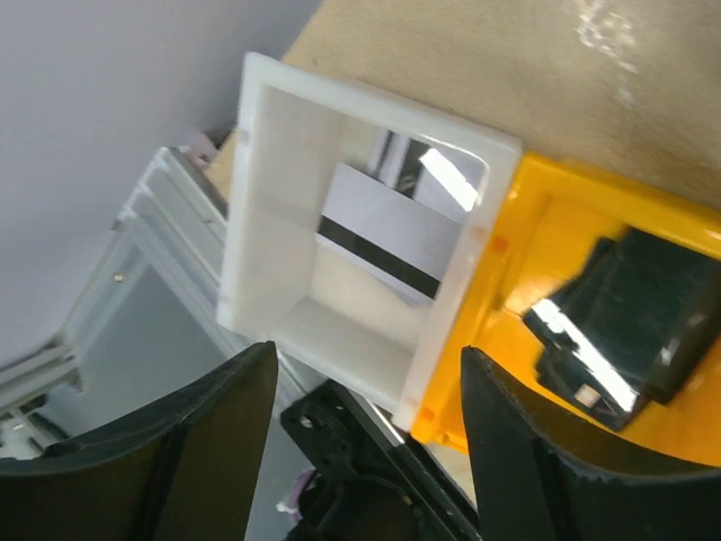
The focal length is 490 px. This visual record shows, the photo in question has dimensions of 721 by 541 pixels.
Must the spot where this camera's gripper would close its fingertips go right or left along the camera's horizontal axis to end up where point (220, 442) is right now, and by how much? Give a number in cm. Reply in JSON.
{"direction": "left", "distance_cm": 3.0}

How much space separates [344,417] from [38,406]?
1.416ft

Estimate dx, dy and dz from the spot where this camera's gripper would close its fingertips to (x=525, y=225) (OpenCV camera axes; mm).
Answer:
(59, -42, 26)

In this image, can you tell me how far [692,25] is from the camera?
187mm

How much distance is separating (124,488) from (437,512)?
319 mm

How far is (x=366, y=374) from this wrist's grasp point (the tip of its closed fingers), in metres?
0.142

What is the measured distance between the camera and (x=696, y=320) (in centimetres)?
21.6

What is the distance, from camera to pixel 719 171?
198 millimetres

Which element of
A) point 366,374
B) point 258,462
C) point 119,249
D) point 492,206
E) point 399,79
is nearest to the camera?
point 258,462

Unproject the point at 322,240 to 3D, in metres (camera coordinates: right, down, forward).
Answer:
(-0.023, -0.019, 0.311)

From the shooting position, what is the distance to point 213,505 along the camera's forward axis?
9.4 centimetres

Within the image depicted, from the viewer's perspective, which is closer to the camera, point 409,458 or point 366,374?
point 366,374

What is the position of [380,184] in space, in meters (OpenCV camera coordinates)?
(0.012, -0.049, 0.279)

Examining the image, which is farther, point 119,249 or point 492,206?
point 119,249

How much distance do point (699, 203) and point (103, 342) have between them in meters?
0.490

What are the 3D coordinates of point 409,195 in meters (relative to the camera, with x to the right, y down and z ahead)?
(0.028, -0.042, 0.272)

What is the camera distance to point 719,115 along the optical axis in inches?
7.57

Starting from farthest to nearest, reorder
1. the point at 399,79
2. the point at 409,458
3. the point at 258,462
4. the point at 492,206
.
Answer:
1. the point at 409,458
2. the point at 399,79
3. the point at 492,206
4. the point at 258,462

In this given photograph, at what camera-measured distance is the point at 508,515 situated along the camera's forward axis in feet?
0.278

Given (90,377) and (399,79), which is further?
(90,377)

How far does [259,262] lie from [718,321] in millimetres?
227

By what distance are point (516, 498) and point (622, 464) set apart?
0.023m

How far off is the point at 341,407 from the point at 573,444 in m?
0.288

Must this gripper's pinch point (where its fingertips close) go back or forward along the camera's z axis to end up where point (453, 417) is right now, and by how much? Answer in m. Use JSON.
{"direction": "forward", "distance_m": 0.076}

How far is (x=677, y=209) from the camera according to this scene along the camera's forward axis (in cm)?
14.9

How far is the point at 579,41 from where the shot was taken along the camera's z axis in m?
0.209

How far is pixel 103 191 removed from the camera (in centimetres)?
34.2
